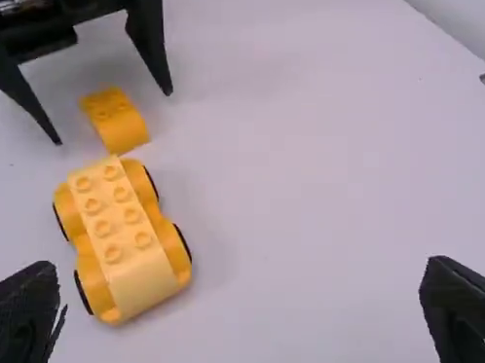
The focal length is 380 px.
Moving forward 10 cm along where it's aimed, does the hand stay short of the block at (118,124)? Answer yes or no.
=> yes
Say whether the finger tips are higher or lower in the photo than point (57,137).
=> lower
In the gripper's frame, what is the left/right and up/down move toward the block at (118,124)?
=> 0.090 m left; 0.037 m down
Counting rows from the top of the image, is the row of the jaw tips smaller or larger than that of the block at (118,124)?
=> larger
